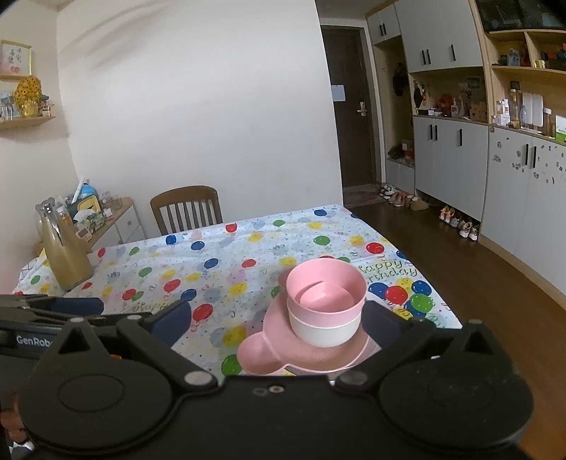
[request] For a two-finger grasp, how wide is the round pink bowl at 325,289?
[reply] Close to 10.8 centimeters.
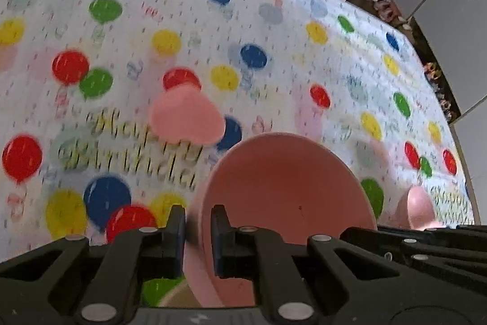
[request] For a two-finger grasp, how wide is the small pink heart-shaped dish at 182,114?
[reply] Close to 7.5 centimeters.
